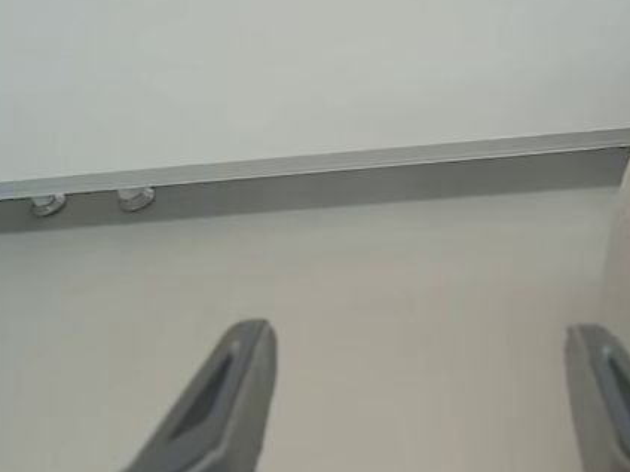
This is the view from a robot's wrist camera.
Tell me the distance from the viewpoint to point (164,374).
about 26.5 inches

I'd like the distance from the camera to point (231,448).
about 3.5 inches

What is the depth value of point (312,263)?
about 29.3 inches

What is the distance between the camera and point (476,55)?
about 25.1 inches

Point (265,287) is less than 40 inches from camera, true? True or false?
true

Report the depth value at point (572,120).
about 26.1 inches

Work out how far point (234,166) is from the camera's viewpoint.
about 29.4 inches

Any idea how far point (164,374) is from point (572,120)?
about 17.3 inches

